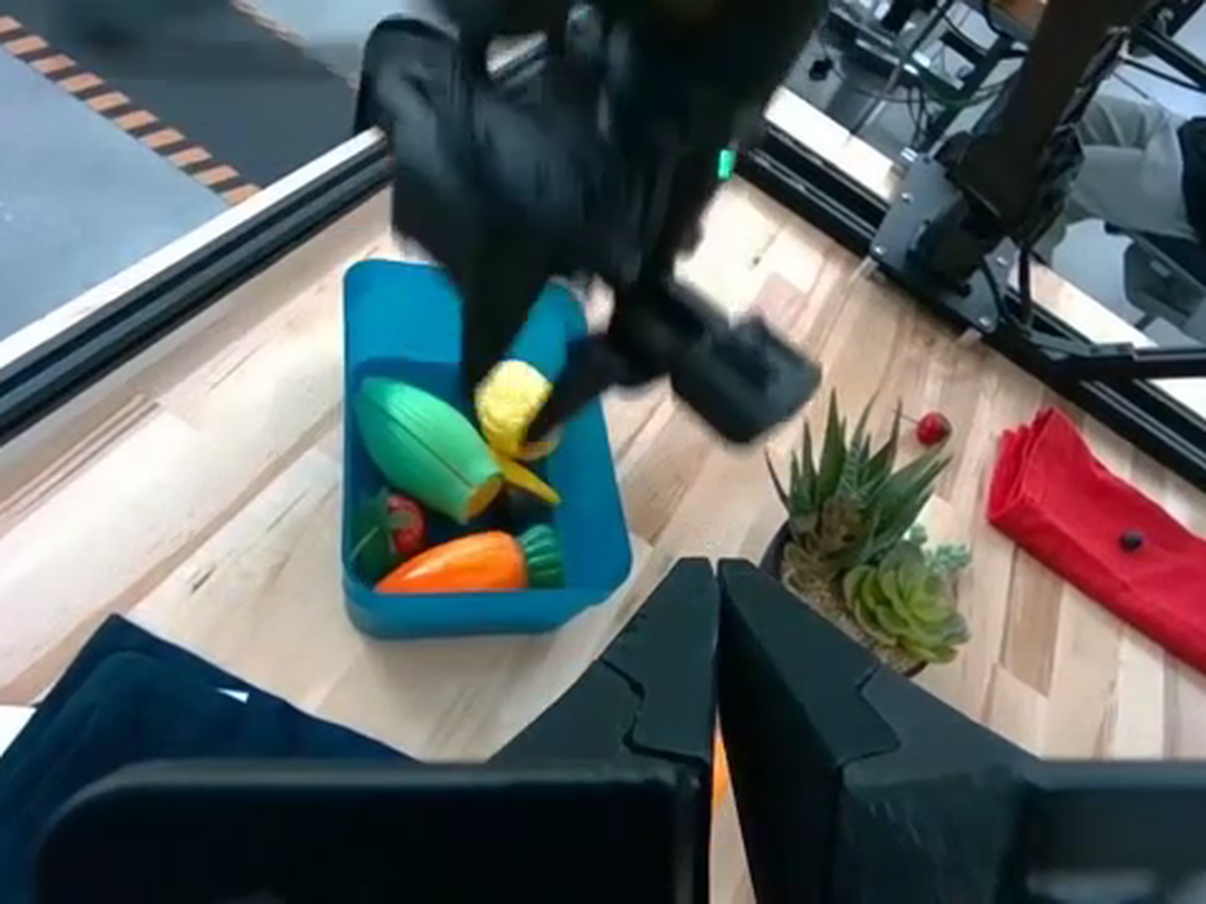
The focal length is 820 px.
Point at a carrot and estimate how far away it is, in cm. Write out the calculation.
Location: (493, 561)
Endpoints: (399, 569), (559, 554)
Apparent span = √((559 − 399)² + (569 − 554)²) = 161 px
Physical span ≈ 7.6 cm
Distance from the camera = focal length × physical span / apparent span = 820 × 7.6 / 161 = 38.7 cm
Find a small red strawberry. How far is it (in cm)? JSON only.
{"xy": [930, 425], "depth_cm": 60.1}
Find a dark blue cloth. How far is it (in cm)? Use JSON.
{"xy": [131, 711], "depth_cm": 31.6}
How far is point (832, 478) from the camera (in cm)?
42.4
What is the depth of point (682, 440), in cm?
51.6
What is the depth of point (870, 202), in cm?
73.6
